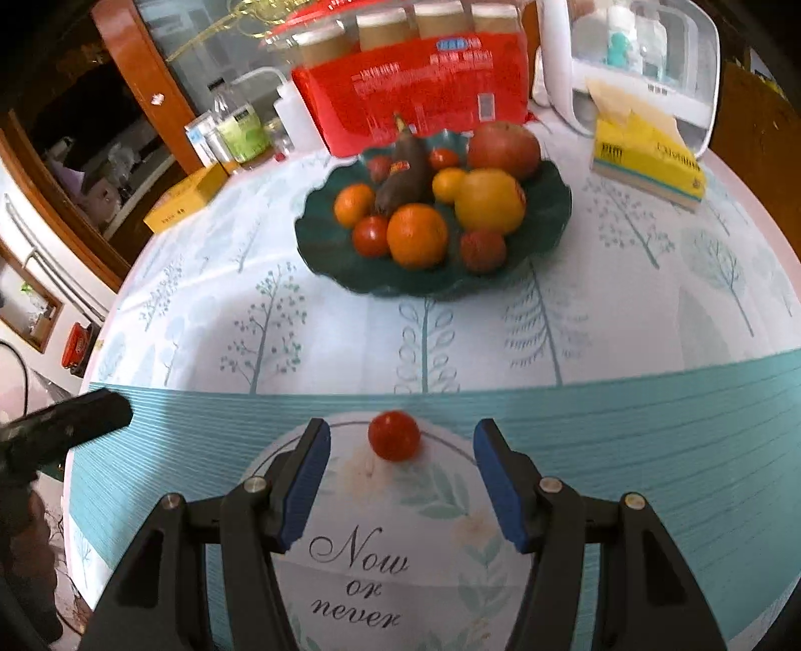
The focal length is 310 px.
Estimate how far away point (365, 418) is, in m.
0.18
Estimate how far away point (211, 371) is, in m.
0.23
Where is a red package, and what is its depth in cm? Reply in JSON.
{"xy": [425, 95], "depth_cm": 27.2}
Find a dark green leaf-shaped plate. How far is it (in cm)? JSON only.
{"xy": [555, 200], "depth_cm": 20.7}
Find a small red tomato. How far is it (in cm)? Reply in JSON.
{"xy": [394, 435], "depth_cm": 14.8}
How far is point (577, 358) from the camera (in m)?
0.16
